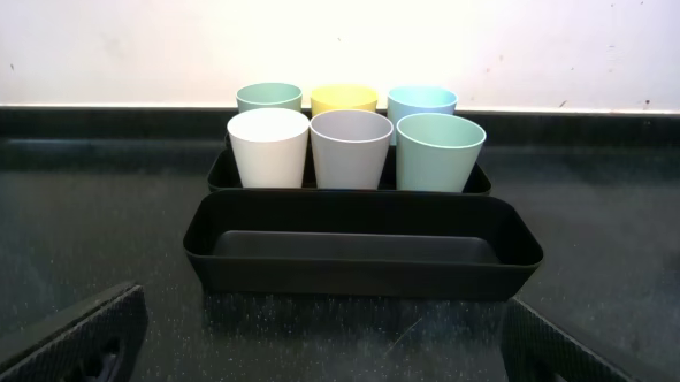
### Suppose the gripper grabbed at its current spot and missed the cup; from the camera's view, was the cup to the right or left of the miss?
right

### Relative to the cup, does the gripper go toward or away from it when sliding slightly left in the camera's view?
away from

